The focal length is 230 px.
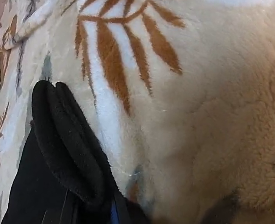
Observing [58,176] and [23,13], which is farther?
[23,13]

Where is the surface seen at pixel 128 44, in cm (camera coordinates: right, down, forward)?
(-0.4, -3.3, 11.4)

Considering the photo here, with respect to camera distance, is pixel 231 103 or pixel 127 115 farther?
pixel 127 115

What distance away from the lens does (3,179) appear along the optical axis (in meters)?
0.310

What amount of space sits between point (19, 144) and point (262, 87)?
0.276 m

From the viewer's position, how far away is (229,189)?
7.4cm

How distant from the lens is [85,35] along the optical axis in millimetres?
125

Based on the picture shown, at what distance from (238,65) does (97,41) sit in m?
0.076

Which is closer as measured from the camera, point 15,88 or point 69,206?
point 69,206

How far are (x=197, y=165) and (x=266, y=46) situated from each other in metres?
0.049

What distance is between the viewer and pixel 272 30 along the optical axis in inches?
2.33

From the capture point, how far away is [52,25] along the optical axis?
209 mm

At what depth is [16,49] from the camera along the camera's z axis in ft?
1.068

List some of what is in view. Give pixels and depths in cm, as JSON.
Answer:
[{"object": "leaf-print blanket", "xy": [256, 79], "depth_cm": 6.6}]

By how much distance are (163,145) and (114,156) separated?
0.030 metres

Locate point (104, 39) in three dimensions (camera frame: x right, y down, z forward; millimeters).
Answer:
(-16, -39, 118)

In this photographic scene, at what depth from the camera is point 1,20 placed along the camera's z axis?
19.33 inches

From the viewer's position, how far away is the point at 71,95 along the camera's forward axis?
16.2cm
